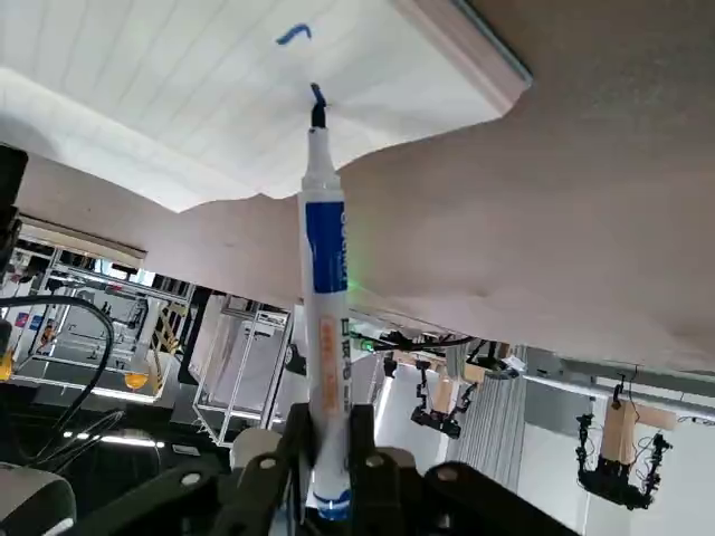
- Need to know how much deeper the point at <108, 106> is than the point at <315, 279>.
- 3.5 cm
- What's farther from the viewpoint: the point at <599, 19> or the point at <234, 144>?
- the point at <234, 144>
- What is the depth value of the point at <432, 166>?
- 17.1 cm
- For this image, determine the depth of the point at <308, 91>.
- 12.0 cm
